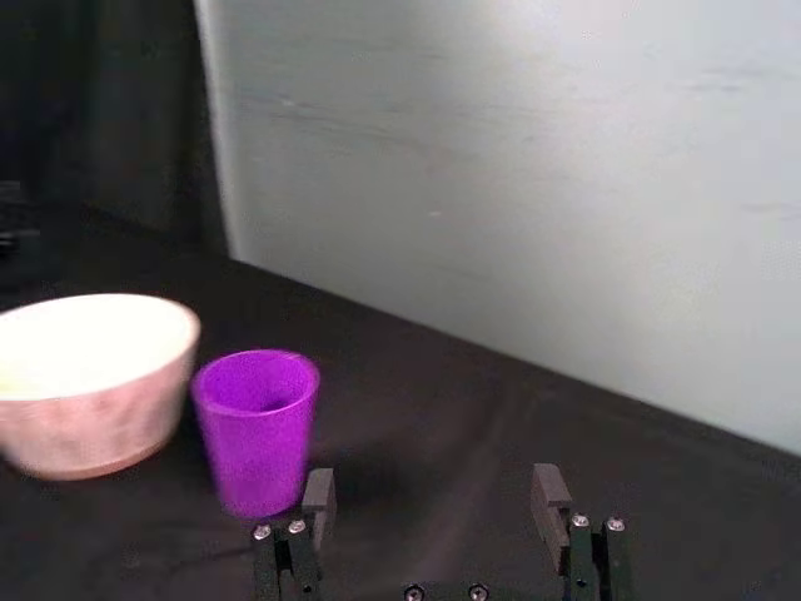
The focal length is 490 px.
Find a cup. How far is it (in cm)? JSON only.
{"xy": [254, 395], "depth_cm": 31.4}
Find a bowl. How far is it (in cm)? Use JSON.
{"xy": [95, 366], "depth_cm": 36.4}
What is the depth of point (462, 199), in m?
0.78
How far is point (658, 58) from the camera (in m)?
0.59
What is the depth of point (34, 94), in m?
0.79
